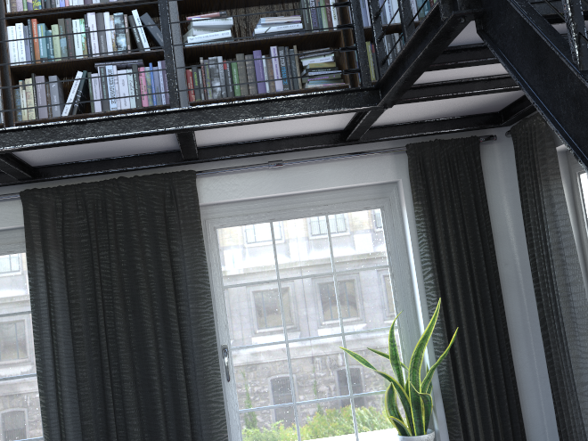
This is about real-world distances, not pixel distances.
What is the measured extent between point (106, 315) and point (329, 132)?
5.08ft

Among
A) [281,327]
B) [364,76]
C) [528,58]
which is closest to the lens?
[528,58]

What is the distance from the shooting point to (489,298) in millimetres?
4267

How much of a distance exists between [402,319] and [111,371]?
1613mm

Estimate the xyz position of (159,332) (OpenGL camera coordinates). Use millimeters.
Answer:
(-709, -589, -4132)

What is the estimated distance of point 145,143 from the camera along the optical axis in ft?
13.0

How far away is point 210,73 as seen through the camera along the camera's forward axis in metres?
4.10

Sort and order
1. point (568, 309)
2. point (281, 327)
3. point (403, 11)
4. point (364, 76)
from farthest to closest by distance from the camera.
1. point (281, 327)
2. point (568, 309)
3. point (364, 76)
4. point (403, 11)

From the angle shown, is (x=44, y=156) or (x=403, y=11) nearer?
(x=403, y=11)

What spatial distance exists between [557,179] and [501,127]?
0.74 meters

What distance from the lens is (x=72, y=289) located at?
4.08 meters

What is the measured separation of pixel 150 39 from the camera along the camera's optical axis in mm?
4355

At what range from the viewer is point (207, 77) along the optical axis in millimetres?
4106

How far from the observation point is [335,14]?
13.8 feet

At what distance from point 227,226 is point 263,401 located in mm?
985

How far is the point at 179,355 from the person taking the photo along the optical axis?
13.4 ft

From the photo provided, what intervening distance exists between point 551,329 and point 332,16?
6.43 ft

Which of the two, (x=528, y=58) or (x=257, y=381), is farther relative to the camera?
(x=257, y=381)

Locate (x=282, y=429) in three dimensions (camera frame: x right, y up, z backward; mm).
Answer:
(-63, -1150, -4378)

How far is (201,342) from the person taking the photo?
4.12 metres

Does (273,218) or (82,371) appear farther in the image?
(273,218)

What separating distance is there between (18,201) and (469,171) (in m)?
2.46

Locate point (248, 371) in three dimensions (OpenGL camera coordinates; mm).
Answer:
(-256, -833, -4391)
